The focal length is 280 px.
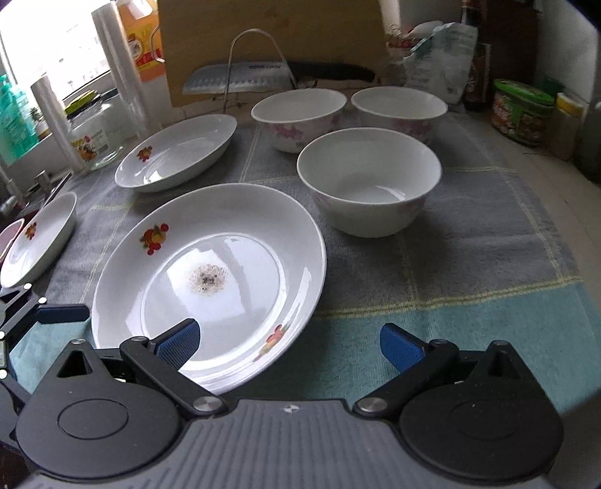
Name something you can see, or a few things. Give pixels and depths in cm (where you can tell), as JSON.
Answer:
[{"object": "oval white dish", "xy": [176, 150], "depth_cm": 36.6}, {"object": "wooden board", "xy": [268, 46], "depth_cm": 32.2}, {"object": "wire rack", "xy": [230, 63]}, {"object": "oil bottle", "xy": [141, 49], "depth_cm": 35.7}, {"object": "glass jar", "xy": [95, 135]}]

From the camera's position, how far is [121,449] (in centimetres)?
3.4

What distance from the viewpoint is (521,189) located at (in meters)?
0.218

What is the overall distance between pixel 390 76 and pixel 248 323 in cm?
43.1

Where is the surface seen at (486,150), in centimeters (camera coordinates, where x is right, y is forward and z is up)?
(24.5, 26.7, 13.6)

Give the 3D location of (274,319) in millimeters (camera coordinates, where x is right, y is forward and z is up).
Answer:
(-10, 170, -37)

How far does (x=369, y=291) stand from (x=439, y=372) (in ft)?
0.362

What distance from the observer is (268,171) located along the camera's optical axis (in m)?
0.289

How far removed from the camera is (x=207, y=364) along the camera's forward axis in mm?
160

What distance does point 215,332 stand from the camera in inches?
6.87

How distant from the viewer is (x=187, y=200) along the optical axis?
23.2cm

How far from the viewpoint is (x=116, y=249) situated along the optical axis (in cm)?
20.5

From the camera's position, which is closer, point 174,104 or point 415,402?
point 415,402

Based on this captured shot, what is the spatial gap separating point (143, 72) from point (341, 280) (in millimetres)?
535

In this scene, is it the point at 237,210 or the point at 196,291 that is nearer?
the point at 196,291

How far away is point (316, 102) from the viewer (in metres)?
0.306

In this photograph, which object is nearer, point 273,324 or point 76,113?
point 273,324

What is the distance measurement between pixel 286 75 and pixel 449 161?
254 millimetres
